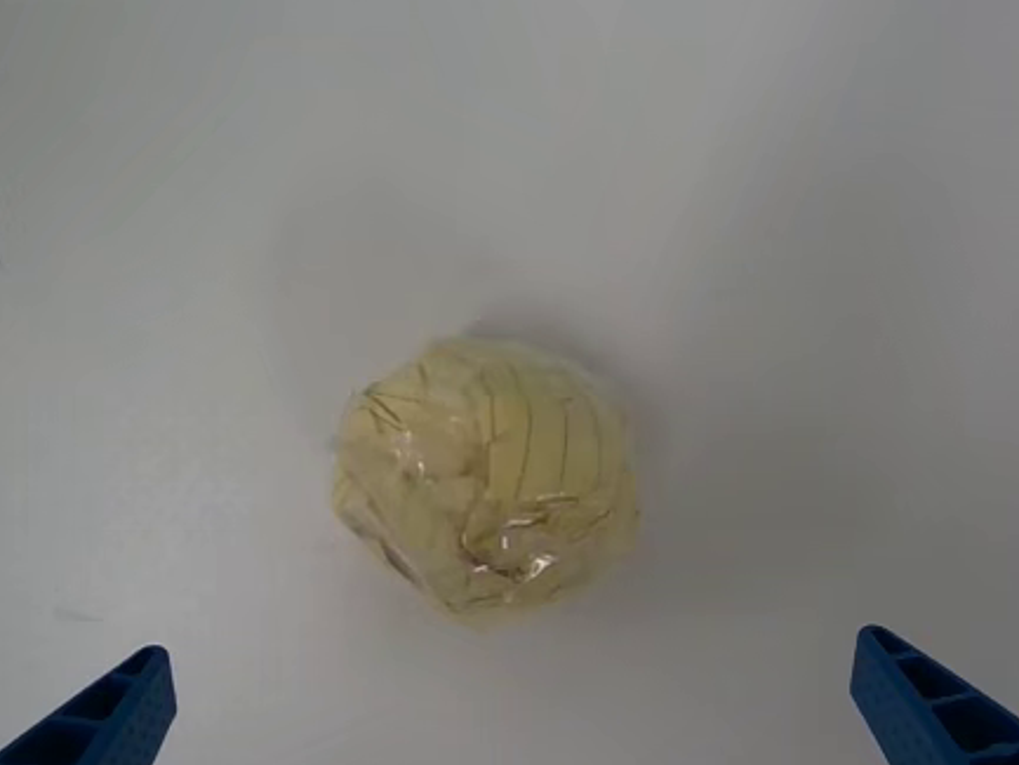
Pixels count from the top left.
Question: Edge to edge, how wide is the pale yellow trash ball?
(a) 2.4 inches (b) 1.5 inches
Answer: (a)

Question: What's the distance to the pale yellow trash ball from the camera position?
(a) 7.3 inches (b) 13.0 inches
Answer: (a)

